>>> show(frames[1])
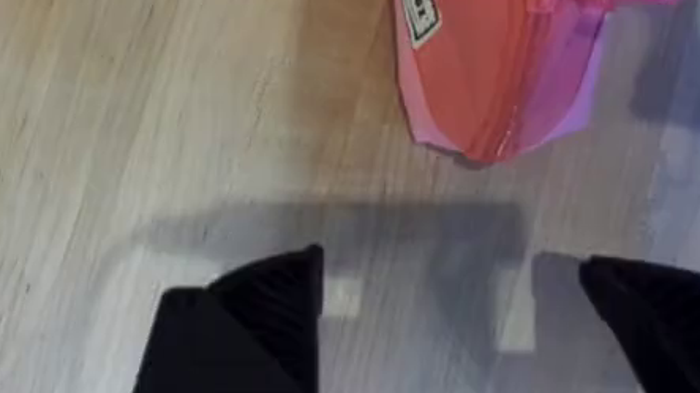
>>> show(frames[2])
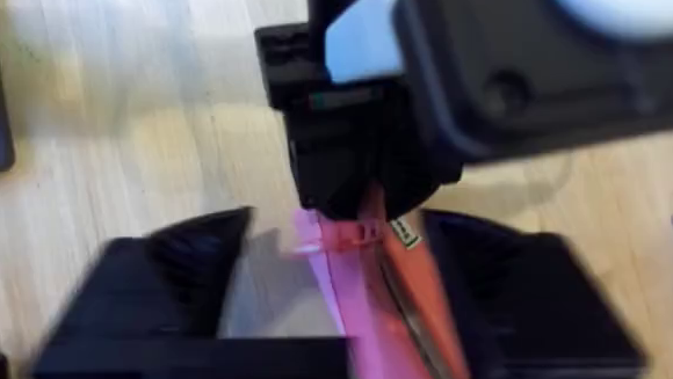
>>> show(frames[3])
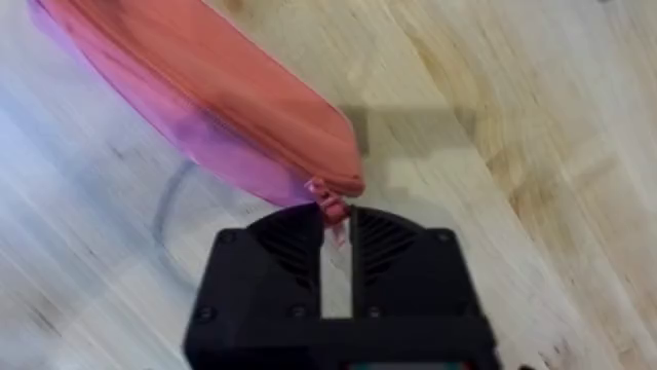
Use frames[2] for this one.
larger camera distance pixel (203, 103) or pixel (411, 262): pixel (203, 103)
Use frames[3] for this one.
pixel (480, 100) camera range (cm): 27.8
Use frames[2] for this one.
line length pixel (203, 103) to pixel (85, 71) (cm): 9.6
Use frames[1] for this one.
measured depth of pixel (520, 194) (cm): 26.1
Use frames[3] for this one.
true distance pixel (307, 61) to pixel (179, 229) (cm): 15.3
